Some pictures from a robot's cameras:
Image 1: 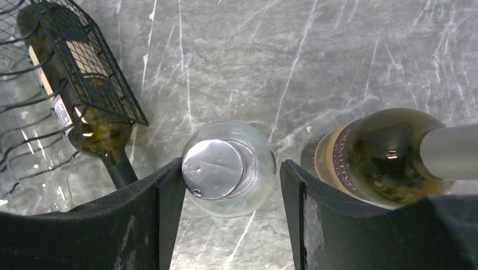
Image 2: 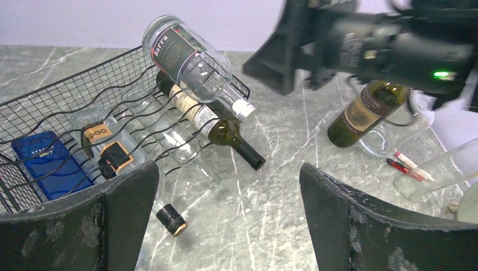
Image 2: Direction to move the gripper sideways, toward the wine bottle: right.
